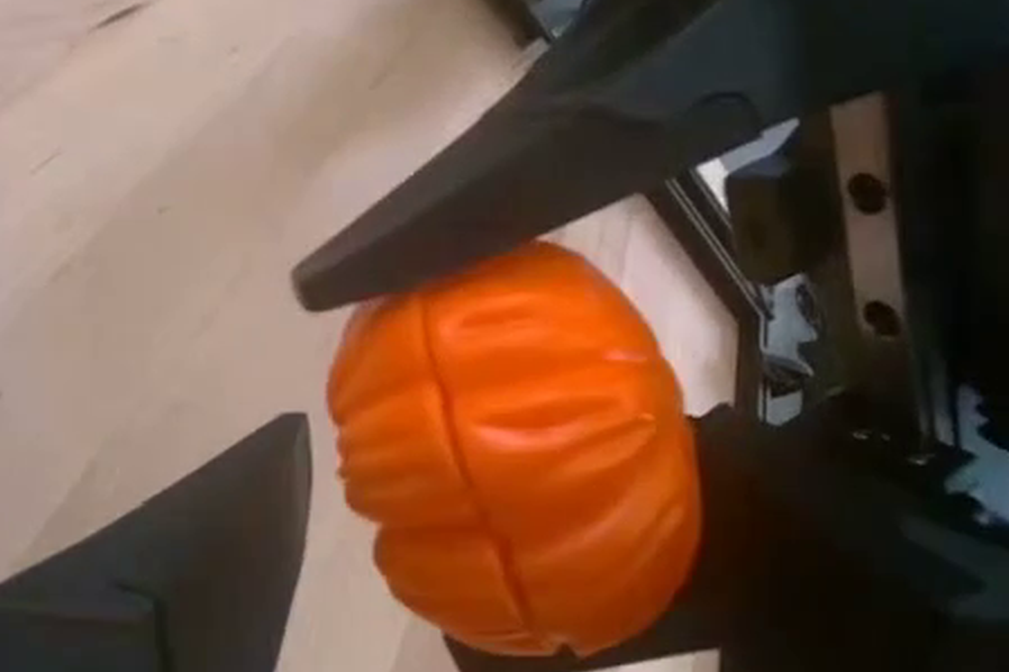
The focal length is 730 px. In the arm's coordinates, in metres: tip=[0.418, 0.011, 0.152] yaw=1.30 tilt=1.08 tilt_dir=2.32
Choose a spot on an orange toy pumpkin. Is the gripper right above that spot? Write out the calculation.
Orange toy pumpkin: at (515, 450)
Spot straight below the gripper: (39, 584)
Offset right in the image: about -0.018 m (measured parallel to the ground, though from here the point appears right of the landing spot)
Offset up in the image: about -0.009 m (measured parallel to the ground, though from here the point appears above the landing spot)
Image right, in the arm's axes = (cos(yaw), sin(yaw)) = (cos(1.30), sin(1.30)) = (0.267, 0.964)
Image up, in the arm's axes = (-sin(yaw), cos(yaw)) = (-0.964, 0.267)
Move = offset right * image right + offset up * image up = -0.018 * (0.267, 0.964) + (-0.009) * (-0.964, 0.267) = (0.004, -0.020) m
Goal = tip + move = (0.418, 0.011) + (0.004, -0.020) = (0.422, -0.009) m
Length of the move = sqrt(0.004^2 + (-0.020)^2) = 0.02040 m
Lined up (within 0.02 m)? 0.02040 >= 0.02, so no
